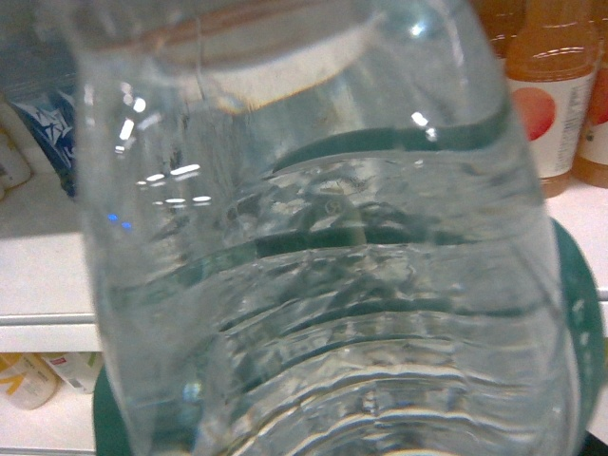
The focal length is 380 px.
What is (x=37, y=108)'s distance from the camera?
44.7cm

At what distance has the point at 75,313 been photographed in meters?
0.348

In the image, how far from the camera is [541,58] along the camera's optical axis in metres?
0.277

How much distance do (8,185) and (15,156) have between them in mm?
52

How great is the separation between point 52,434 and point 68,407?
45mm

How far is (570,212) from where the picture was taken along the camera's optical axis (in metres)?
0.322

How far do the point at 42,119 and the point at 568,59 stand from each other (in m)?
0.542

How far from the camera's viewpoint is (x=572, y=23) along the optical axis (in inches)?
10.10

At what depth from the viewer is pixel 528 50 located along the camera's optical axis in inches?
10.88

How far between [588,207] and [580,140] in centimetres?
6.0

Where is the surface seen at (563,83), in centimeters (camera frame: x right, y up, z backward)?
(18.9, 11.5, -28.1)

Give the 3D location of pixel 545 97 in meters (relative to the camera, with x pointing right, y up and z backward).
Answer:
(0.175, 0.103, -0.279)

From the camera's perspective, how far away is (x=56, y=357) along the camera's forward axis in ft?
1.866

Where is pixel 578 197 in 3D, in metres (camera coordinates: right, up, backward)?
(0.244, 0.035, -0.342)

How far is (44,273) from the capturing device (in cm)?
41.8

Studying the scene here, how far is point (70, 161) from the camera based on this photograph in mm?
486
